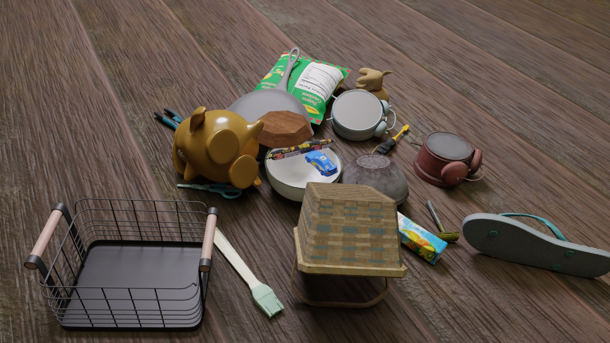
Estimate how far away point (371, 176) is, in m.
0.831
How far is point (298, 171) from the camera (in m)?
0.841
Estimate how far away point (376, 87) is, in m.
1.062
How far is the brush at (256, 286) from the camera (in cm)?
73.9
